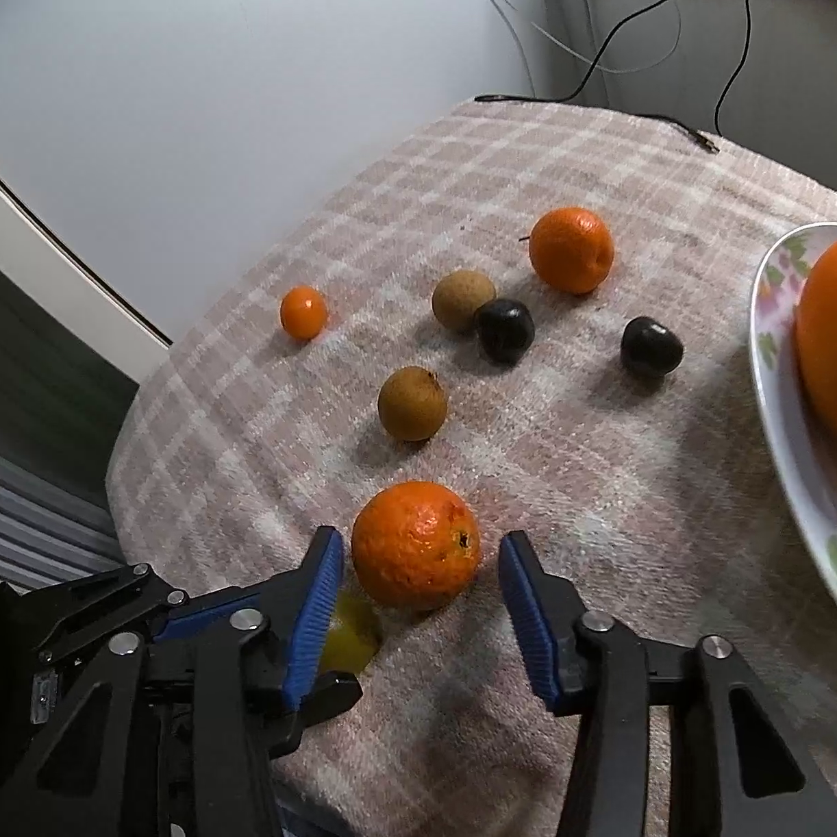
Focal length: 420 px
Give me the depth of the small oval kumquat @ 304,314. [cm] 20.3 cm.
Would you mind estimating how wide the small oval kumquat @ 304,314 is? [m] 0.027 m.
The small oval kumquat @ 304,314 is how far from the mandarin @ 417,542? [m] 0.141 m.
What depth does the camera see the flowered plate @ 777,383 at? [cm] 9.2 cm.
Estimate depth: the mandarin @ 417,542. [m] 0.109 m.
